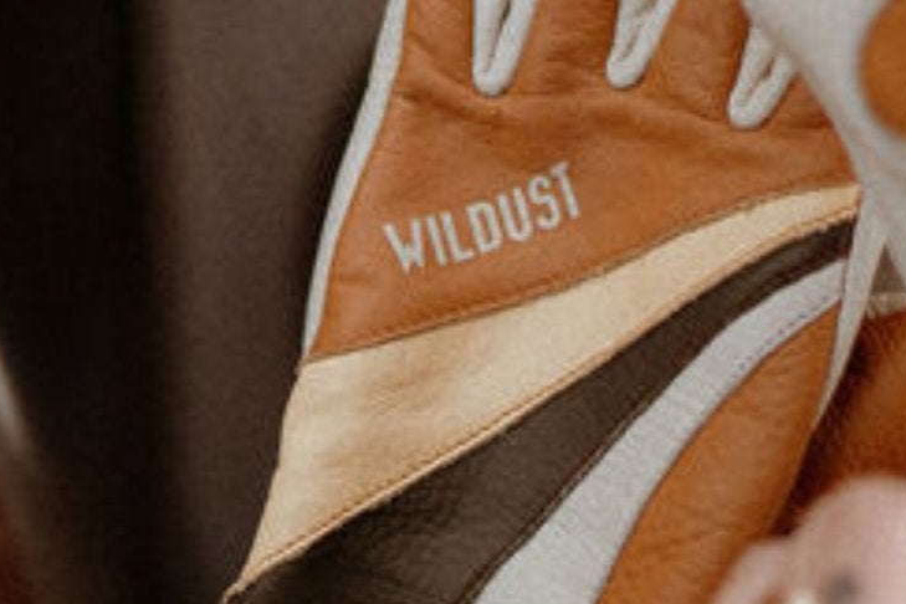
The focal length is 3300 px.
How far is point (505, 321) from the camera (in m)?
0.561
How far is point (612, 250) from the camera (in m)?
0.559
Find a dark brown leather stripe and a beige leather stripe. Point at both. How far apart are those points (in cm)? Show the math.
Dark brown leather stripe: pixel (407, 585), depth ~ 55.7 cm
Beige leather stripe: pixel (494, 369), depth ~ 55.9 cm
Gap in the image plane ~ 3.9 cm
Depth gap = 55.9 - 55.7 = 0.2 cm
Total distance = sqrt(gap in the image plane**2 + depth gap**2) = sqrt(3.9**2 + 0.2**2) = 3.9 cm
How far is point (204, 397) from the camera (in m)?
0.566
